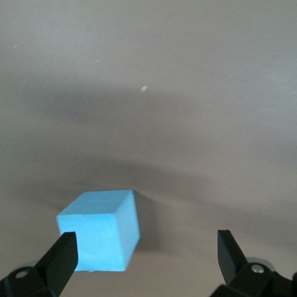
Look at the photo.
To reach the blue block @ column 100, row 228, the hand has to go left.
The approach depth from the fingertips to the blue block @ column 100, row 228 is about 5.0 cm.
